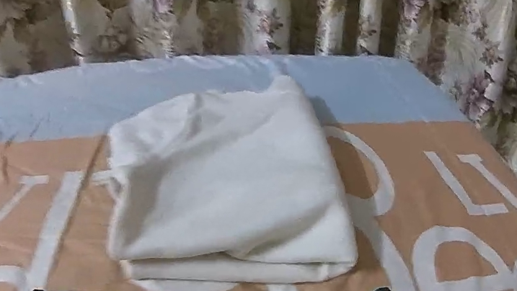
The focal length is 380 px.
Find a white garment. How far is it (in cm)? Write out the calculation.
Position in the image: (230, 193)
Edge pixels: (112, 216), (338, 170)
Size in pixels = sqrt((338 - 112)**2 + (216 - 170)**2) = 231 px
Physical size ~ 18.9 cm
Distance from the camera = focal length * physical size / size in pixels = 380 * 18.9 / 231 = 31.1 cm
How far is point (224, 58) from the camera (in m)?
0.64
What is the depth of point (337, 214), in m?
0.28
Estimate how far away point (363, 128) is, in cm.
45.0
